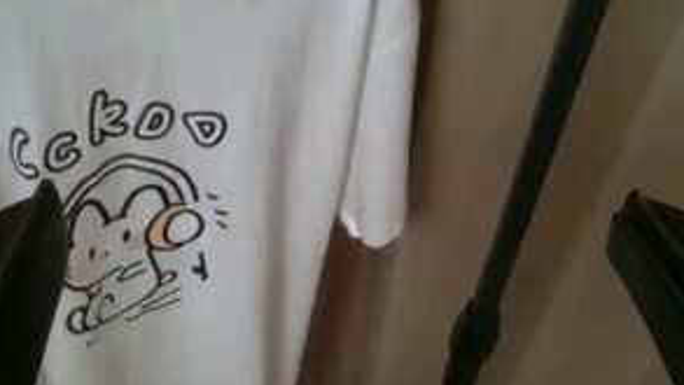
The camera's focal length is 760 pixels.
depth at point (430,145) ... 0.816 meters.
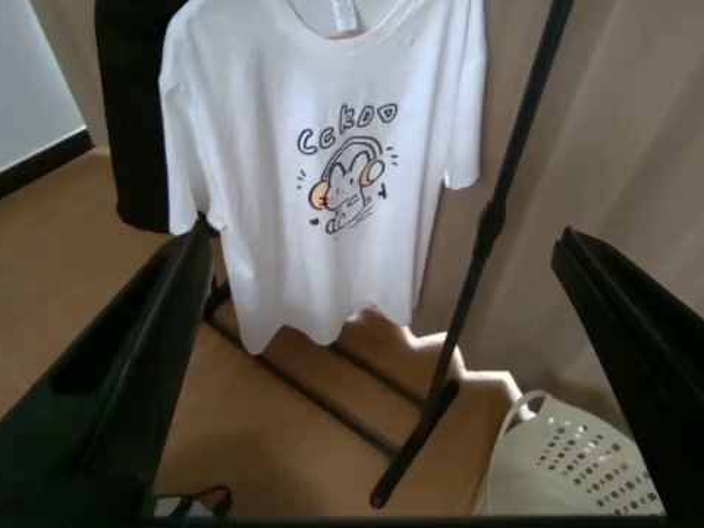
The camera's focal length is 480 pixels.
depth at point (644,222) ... 0.755 meters.
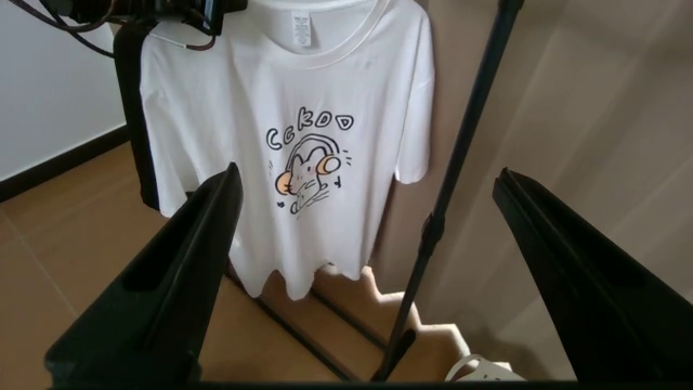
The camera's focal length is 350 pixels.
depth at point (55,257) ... 1.354 meters.
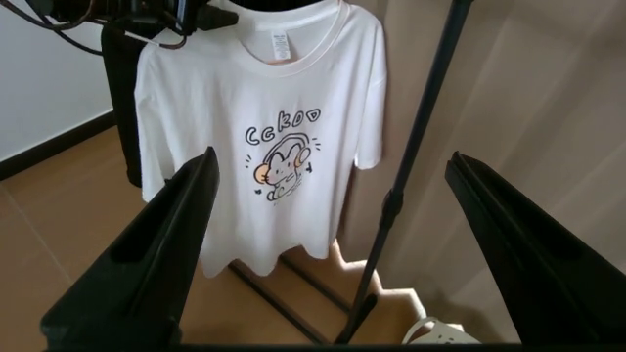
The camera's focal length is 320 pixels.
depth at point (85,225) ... 1.393 meters.
